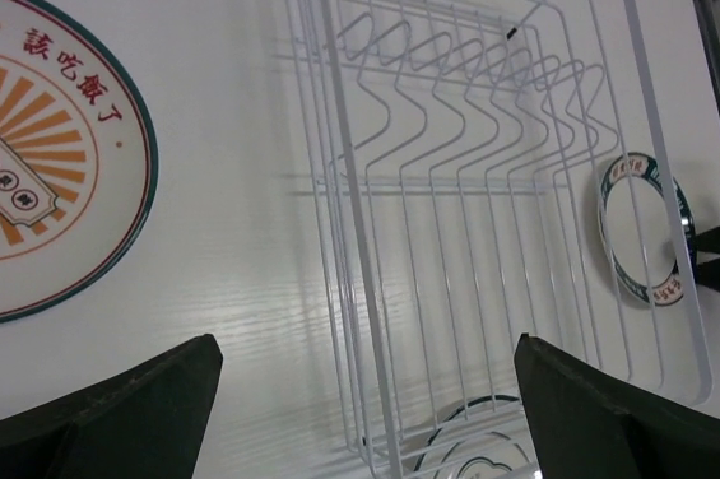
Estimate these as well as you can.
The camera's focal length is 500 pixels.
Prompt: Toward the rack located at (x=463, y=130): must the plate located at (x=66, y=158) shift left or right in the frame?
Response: right

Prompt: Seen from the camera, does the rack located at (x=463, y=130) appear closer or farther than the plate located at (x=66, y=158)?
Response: farther

